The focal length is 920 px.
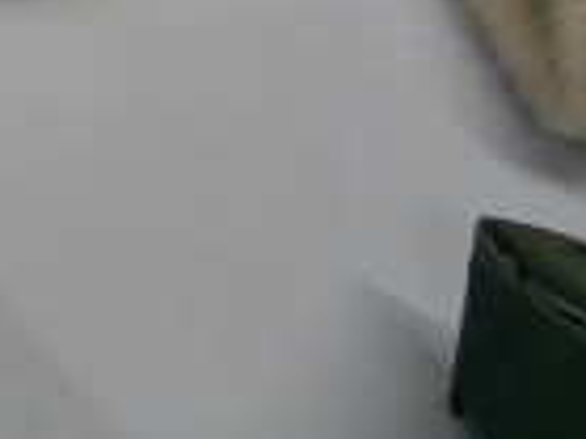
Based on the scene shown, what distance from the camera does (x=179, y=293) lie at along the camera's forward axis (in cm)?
11.4

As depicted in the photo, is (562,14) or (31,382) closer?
(31,382)

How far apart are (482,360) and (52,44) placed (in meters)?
0.07

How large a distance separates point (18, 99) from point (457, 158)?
60 mm

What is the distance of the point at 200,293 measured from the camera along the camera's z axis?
114 millimetres

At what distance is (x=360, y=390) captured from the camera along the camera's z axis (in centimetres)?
11.3

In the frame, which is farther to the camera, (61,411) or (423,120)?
(423,120)

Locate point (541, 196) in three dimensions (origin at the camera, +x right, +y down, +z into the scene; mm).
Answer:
(32, -3, 132)

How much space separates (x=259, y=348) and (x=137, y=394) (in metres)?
0.02

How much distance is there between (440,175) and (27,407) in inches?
2.48

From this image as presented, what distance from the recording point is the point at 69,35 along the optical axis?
0.423 feet

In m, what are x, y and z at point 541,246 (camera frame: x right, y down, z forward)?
(0.022, 0.003, 0.093)

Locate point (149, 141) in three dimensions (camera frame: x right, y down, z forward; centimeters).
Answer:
(-1.9, -1.1, 12.3)

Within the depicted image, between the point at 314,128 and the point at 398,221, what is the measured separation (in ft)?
0.06

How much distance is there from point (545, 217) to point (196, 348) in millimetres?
51

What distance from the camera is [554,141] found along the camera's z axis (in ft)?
0.45

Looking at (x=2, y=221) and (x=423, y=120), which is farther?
(x=423, y=120)

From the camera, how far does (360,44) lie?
138 millimetres

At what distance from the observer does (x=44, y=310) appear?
109 mm

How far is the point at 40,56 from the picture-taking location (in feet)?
0.41

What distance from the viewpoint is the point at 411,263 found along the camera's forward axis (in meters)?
0.12
